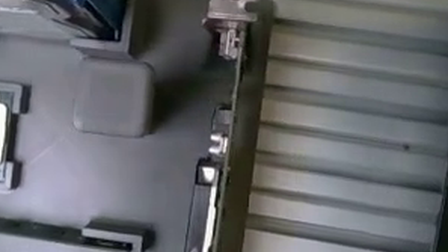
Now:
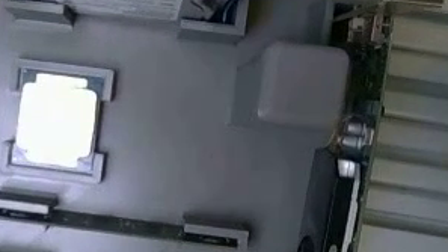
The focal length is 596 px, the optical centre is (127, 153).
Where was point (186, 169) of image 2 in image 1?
[92, 177]
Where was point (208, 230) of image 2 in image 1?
[105, 234]
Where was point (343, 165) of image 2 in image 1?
[204, 171]
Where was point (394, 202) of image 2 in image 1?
[296, 211]
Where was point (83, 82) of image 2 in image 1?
out of view
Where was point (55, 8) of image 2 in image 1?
out of view
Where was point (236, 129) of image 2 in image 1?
[137, 139]
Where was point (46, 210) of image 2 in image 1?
out of view
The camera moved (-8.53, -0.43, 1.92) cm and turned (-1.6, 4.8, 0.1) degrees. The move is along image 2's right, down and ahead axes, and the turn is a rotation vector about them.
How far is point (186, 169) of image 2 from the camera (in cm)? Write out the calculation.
Match in image 1: (92, 177)
Lens distortion: small
With the camera's turn undone = (92, 177) rotated by (1.6, -4.8, -0.1) degrees = (42, 161)
Parallax in x = 42 - 186 = -144 px
Pixels from centre = 42 - 127 = -85 px
Depth = (focal length * move right - pixels from centre * move ahead) / parallax = (596 * (-8.53) - (-85) * 1.92) / (-144) = (-5083.88 - (-163.2)) / (-144) = -4920.68 / (-144) = 34.2 cm
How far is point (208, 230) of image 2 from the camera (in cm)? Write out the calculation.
Match in image 1: (105, 234)
Lens distortion: small
With the camera's turn undone = (105, 234) rotated by (1.6, -4.8, -0.1) degrees = (55, 218)
Parallax in x = 55 - 208 = -153 px
Pixels from centre = 55 - 127 = -72 px
Depth = (focal length * move right - pixels from centre * move ahead) / parallax = (596 * (-8.53) - (-72) * 1.92) / (-153) = (-5083.88 - (-138.24)) / (-153) = -4945.64 / (-153) = 32.3 cm
